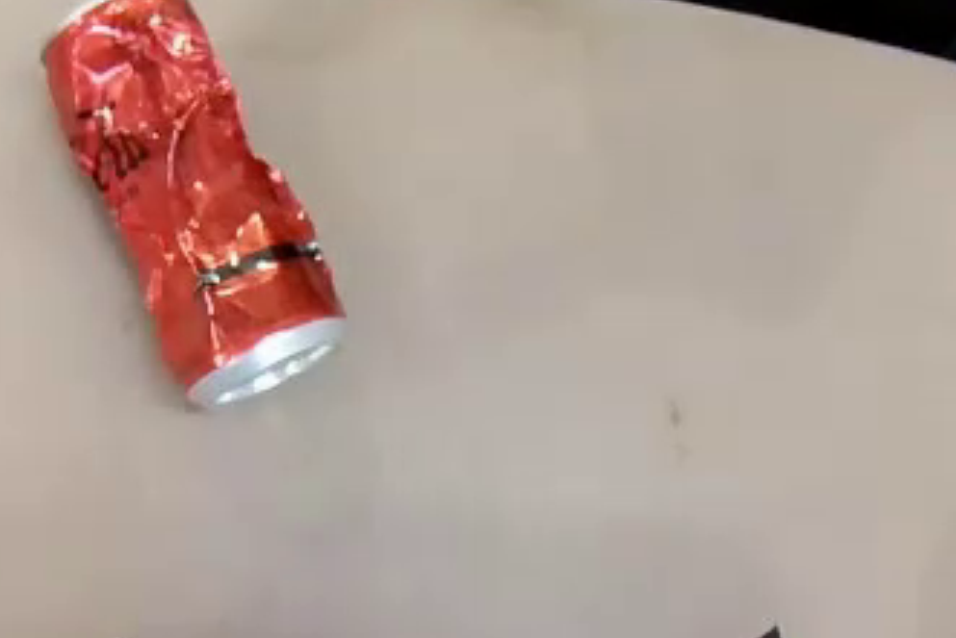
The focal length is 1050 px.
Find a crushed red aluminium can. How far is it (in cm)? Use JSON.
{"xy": [218, 238], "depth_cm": 29.4}
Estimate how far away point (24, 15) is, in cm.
33.6
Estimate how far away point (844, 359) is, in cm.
41.0
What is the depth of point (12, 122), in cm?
32.9
